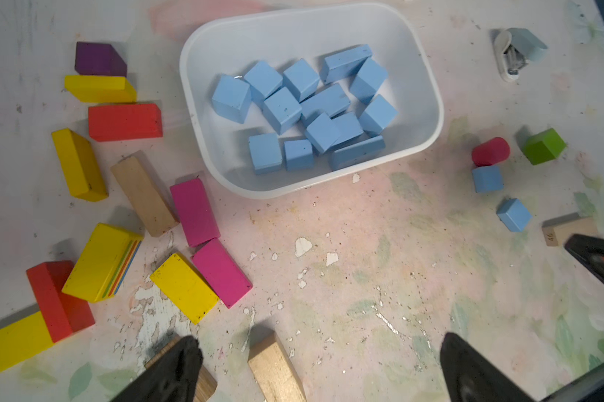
[request] What is the depth gap between the gripper fingertips and the blue cube seen at column 514, row 214, along the approach direction only?
[reply] 8.6 in.
[request] What is the depth gap between the gripper fingertips and the yellow brick seen at column 176, row 277, along the approach direction only?
[reply] 4.5 in.
[request] What is the depth gap between the gripper fingertips and the wooden block seen at column 139, row 188, along the approach direction only?
[reply] 6.2 in.
[request] In this picture, the wooden block seen at column 139, row 188 is left of the gripper or right?
[reply] The answer is left.
[request] Is the yellow brick seen at column 176, row 277 left or right of the gripper, and by how much?
[reply] 5.3 in left, approximately.
[request] How much left-right adjustment before the fingers are lined up with the blue cube seen at column 514, row 214?
[reply] Around 10.2 in right.
